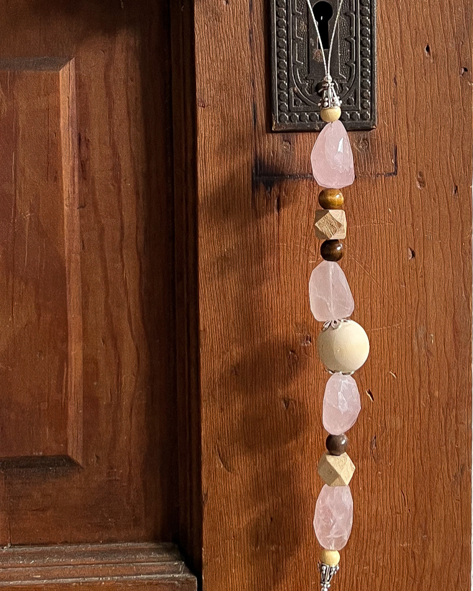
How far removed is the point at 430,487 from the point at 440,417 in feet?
0.12

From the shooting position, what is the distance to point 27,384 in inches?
18.4

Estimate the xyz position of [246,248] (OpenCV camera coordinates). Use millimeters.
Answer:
(5, -23, 440)

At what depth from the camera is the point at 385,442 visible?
45 cm

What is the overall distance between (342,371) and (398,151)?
0.11m

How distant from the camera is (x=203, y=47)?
43 cm

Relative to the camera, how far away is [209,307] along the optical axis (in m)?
0.44

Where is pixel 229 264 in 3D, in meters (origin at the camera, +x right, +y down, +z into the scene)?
(0.00, -0.02, 0.44)

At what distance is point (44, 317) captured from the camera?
46 centimetres

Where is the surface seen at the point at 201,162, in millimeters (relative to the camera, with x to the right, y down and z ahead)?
(-17, -64, 434)

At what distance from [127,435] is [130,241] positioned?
0.10 metres

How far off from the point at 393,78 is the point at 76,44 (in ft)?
0.52

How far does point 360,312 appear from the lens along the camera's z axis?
1.46 feet

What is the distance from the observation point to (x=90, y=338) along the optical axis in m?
0.47

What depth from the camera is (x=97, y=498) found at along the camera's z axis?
19.0 inches

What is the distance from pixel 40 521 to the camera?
1.58 ft

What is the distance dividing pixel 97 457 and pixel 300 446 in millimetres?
106
